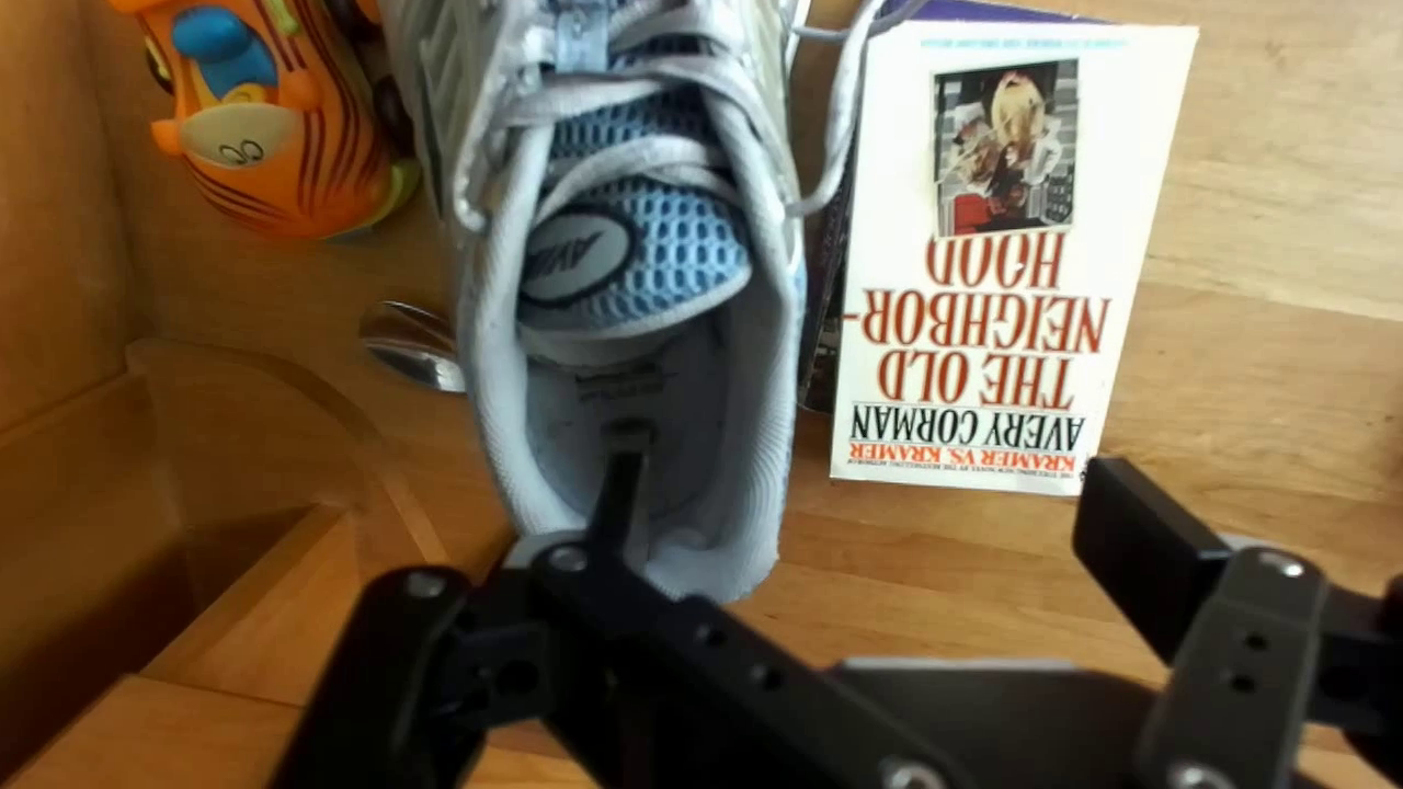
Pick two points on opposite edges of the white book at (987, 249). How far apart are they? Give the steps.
Real size ≈ 10.6 cm
Edges: (848, 232), (1141, 269)
Apparent size = √((1141 − 848)² + (269 − 232)²) = 295 px
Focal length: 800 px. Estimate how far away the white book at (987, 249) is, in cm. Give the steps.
Depth = focal length × real size / apparent size = 800 × 10.6 / 295 = 28.7 cm
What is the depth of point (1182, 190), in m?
0.320
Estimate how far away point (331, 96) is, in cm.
30.2
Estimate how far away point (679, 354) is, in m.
0.215
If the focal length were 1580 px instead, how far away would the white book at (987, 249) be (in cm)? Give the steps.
Depth = focal length × real size / apparent size = 1580 × 10.6 / 295 = 56.8 cm
